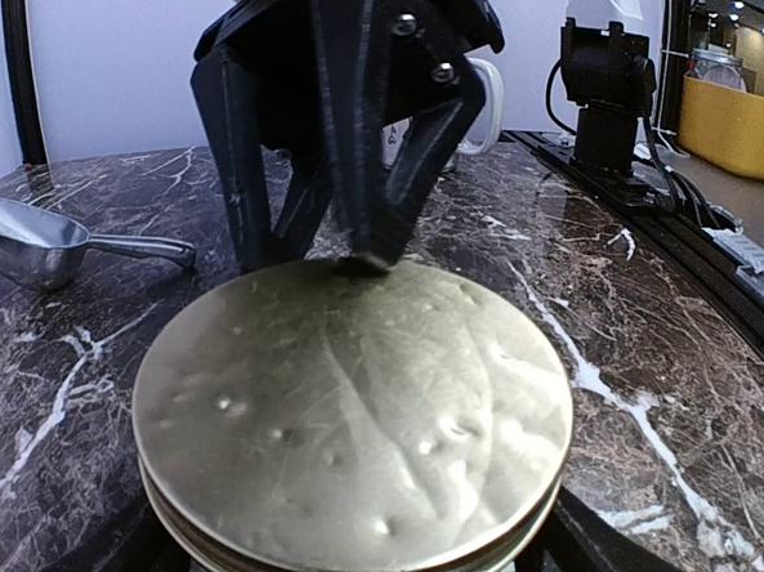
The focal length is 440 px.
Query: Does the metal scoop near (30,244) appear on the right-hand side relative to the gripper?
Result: no
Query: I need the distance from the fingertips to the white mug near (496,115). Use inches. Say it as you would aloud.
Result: thirteen inches
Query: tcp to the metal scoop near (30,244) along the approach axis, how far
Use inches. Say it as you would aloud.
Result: five inches
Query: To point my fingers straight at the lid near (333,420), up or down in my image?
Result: up
